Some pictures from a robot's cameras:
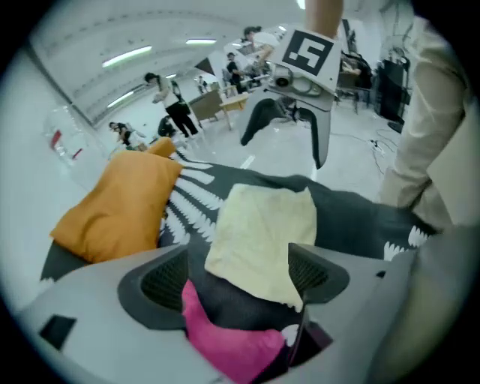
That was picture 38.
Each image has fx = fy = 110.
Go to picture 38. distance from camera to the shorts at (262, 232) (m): 0.220
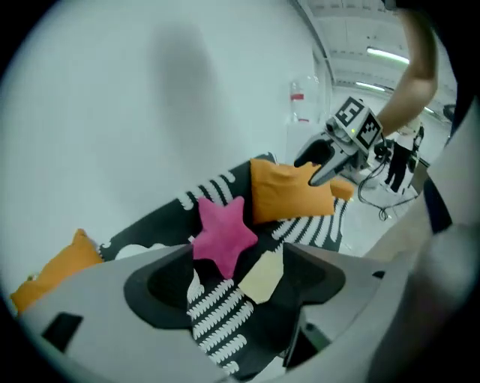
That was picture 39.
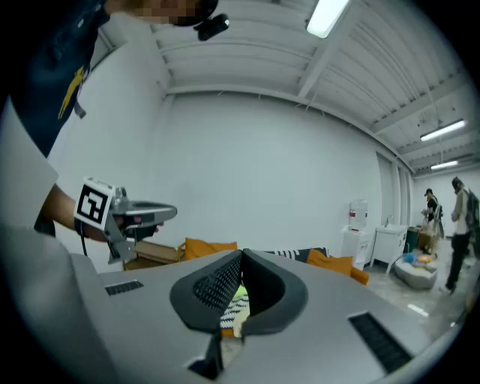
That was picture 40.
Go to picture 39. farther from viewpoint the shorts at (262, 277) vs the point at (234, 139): point at (234, 139)
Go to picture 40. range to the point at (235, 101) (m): 1.305
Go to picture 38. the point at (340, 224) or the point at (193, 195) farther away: point at (193, 195)
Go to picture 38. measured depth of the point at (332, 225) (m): 0.199
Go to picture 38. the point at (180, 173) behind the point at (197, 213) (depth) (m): 0.213
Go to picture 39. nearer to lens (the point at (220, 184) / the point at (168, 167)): point at (168, 167)
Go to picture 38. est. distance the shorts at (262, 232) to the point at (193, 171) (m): 0.442
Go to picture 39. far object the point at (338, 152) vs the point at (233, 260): point at (233, 260)
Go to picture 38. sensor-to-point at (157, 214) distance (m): 0.318
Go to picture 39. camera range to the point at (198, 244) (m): 0.395
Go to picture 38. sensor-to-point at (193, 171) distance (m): 0.519
